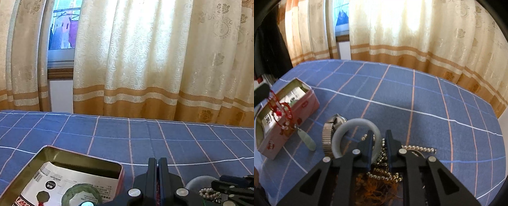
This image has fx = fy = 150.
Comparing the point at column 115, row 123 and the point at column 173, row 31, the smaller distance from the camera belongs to the point at column 115, row 123.
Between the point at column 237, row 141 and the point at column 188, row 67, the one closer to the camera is the point at column 237, row 141.
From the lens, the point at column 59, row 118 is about 42.2 cm away.
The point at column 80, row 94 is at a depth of 74.9 cm.
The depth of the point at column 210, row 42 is 70.4 cm.
